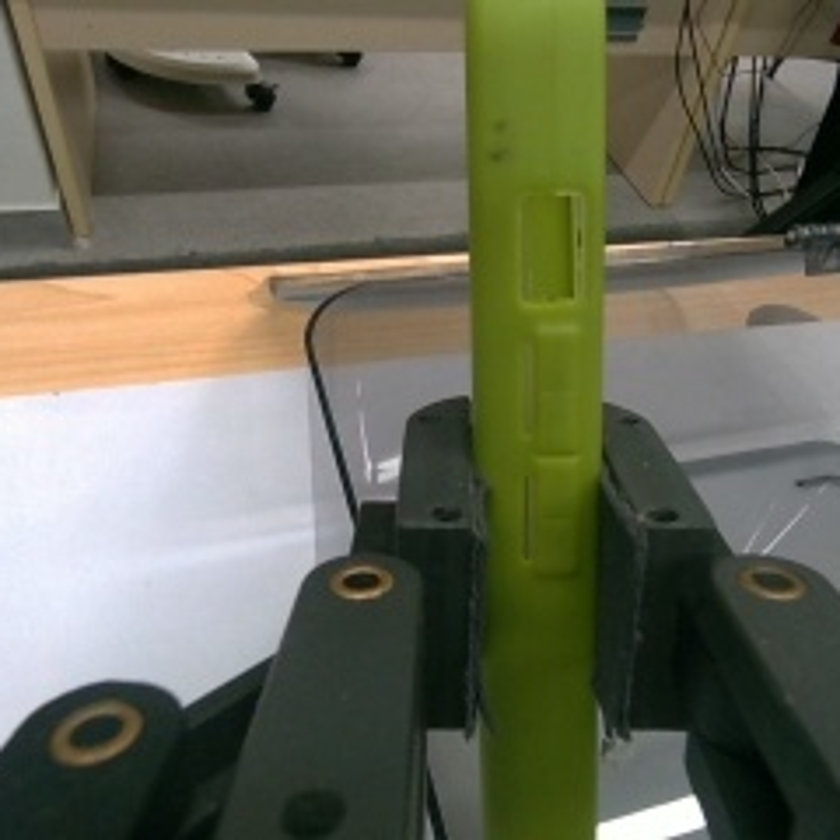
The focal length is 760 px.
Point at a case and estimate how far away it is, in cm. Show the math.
Location: (537, 351)
Edges: (474, 420), (600, 420)
Apparent size = 600 - 474 = 126 px
Real size ≈ 1.5 cm
Distance from the camera = focal length * real size / apparent size = 760 * 1.5 / 126 = 9.0 cm
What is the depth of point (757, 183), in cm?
175.1
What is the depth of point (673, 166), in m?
1.584
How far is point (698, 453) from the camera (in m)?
0.298
